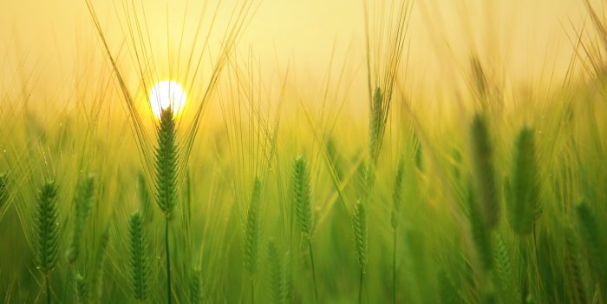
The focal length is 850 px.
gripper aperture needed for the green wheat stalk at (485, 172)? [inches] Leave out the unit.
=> 0.5
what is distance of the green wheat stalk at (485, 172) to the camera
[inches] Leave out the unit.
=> 22.0
